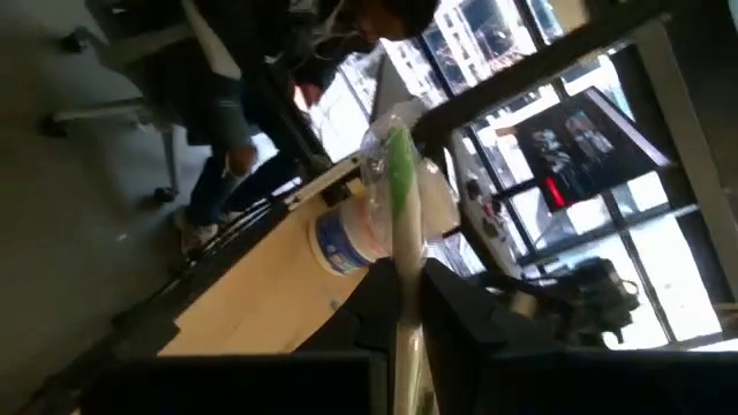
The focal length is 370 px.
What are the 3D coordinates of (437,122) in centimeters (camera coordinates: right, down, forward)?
(9.3, -12.8, 56.7)

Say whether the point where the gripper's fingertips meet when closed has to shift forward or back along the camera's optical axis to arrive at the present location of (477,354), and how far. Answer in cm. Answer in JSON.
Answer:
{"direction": "back", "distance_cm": 5.1}

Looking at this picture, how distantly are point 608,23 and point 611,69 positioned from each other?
3063mm

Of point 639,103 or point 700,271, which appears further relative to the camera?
point 700,271

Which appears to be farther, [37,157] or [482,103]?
[37,157]

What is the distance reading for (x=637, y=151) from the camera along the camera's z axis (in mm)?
1023

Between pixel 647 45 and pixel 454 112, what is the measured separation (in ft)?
10.35

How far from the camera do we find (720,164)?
2.96 meters

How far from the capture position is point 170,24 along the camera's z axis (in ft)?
2.97

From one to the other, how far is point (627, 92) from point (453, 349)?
366.6 cm

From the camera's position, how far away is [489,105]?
55.2 centimetres

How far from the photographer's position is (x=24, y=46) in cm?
114.9

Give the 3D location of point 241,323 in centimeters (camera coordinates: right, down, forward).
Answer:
(-14.7, 12.6, 40.4)

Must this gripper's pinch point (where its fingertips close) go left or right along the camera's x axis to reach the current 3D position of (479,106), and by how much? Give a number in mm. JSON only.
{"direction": "right", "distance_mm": 143}

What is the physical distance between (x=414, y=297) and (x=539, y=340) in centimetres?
3.9

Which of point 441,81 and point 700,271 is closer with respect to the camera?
point 441,81

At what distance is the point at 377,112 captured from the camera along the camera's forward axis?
0.98 m

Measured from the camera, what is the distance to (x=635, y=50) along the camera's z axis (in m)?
2.86

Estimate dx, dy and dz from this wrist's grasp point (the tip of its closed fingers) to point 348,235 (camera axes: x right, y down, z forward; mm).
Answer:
(-50, 23, 433)

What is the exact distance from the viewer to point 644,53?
2.83 meters

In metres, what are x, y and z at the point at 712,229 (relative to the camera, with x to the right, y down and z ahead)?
(2.855, 0.195, 3.145)

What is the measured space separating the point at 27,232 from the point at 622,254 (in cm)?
417.6

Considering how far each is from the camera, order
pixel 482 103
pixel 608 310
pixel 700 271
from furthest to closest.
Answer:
pixel 700 271
pixel 482 103
pixel 608 310

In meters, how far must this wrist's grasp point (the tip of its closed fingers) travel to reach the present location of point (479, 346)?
0.05

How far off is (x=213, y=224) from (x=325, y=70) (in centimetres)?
64.0

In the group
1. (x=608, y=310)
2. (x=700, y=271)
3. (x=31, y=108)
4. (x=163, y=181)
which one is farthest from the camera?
(x=700, y=271)

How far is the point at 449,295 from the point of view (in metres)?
0.08
